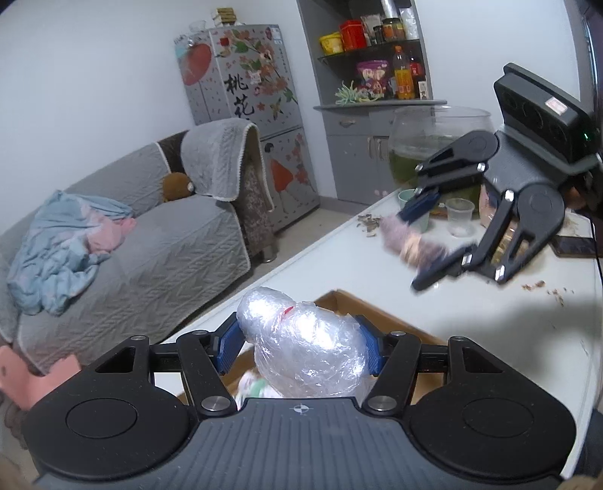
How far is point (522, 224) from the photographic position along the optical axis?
0.157m

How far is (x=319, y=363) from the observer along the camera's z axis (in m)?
0.119

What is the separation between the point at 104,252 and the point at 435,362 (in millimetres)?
1305

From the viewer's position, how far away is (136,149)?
1375mm

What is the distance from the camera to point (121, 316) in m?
0.937

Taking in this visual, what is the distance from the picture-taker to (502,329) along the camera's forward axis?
1.081 feet

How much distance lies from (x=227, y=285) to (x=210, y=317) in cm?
79.8

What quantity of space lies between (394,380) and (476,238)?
57.7cm

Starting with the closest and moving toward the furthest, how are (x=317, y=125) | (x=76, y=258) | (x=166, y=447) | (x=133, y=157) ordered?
(x=166, y=447) → (x=76, y=258) → (x=133, y=157) → (x=317, y=125)

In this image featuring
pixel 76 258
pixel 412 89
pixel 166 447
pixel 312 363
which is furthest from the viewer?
pixel 412 89

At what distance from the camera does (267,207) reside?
54.20 inches

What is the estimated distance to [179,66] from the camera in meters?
1.364

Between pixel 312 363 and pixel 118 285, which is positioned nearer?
pixel 312 363

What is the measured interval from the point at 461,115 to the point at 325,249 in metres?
0.429

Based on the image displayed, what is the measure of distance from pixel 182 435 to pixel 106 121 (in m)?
1.768

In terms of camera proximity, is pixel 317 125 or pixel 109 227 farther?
pixel 317 125

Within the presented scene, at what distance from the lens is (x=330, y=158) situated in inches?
63.82

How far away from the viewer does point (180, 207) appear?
1.275 m

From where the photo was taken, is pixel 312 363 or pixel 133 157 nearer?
pixel 312 363

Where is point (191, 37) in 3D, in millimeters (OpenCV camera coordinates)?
(-607, -1207, 1132)

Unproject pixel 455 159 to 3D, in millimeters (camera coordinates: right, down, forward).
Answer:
(139, -87, 218)

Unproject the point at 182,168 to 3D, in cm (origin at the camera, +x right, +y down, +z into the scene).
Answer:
(-66.4, -49.2, 144.3)

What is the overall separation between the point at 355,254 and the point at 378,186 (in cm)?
103.3
